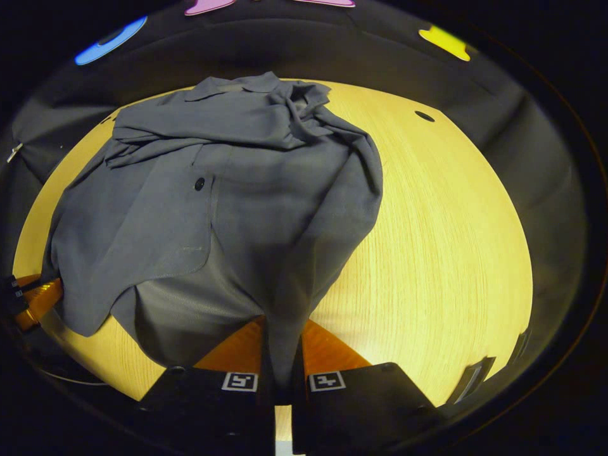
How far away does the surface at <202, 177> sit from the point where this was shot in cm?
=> Depth: 18.7 centimetres.
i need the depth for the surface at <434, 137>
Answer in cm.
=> That's 31.1 centimetres.
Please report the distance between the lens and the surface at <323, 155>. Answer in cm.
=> Depth: 22.0 centimetres.
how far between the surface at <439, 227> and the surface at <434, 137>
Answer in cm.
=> 26.4 centimetres
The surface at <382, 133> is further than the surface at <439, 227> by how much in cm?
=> Approximately 8.7 centimetres.
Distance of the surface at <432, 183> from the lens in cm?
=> I'd estimate 23.2 centimetres.
